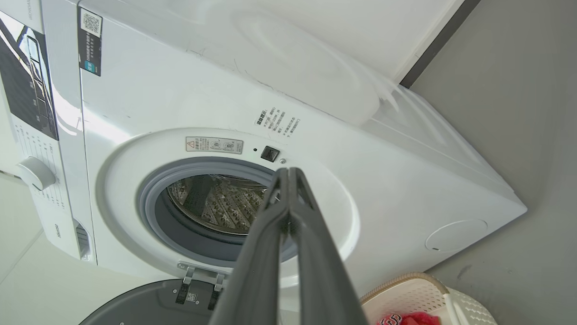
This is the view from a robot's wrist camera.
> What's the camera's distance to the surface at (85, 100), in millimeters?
Somewhere near 274 mm.
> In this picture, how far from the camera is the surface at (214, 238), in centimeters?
The camera is 60.1 cm from the surface at (214, 238).
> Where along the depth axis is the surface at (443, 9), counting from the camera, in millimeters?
Depth: 701 mm.
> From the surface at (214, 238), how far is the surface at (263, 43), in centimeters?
~47.5 cm
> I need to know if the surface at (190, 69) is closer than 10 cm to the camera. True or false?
False.
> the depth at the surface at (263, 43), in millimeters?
I'd estimate 382 mm.
